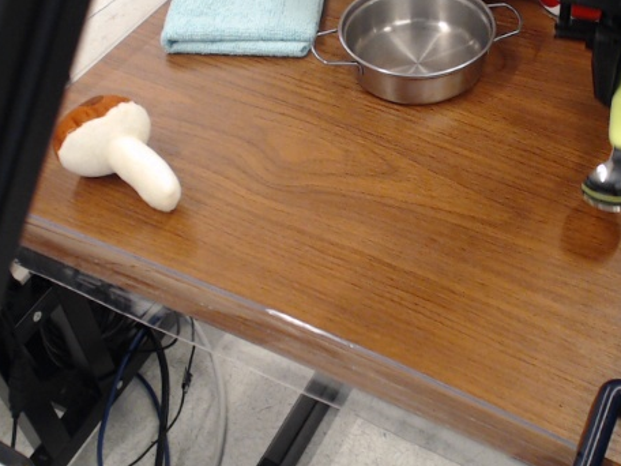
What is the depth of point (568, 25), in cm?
47.1
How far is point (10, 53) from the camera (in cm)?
16.0
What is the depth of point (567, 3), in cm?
46.5
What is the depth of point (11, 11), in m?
0.157
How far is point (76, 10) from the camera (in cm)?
16.7
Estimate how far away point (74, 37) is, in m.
0.170
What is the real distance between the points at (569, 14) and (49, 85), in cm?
35.2
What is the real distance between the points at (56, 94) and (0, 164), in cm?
1.8
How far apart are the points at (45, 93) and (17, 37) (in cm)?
1.4
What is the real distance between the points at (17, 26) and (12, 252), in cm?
5.2
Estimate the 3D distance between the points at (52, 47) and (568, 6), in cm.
34.9
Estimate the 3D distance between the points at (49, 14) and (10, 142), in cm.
2.8
